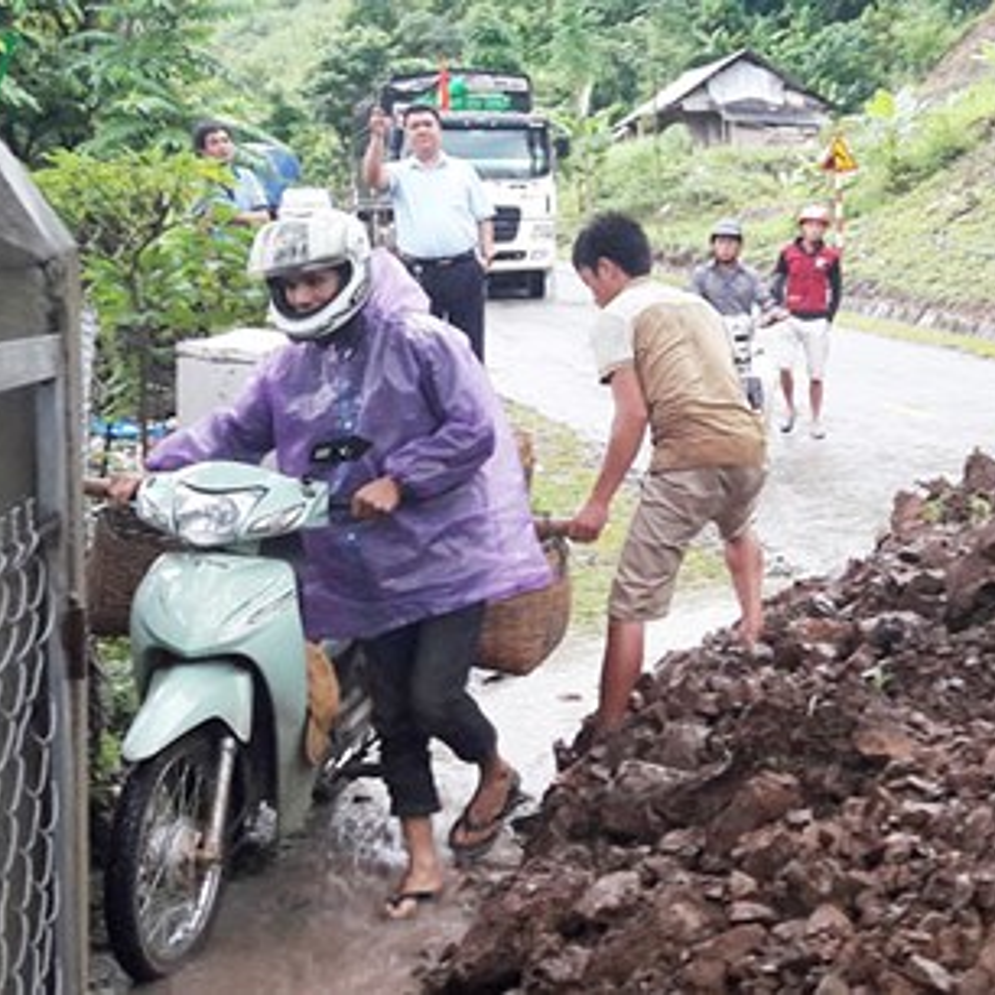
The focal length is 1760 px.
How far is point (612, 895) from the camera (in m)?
4.066
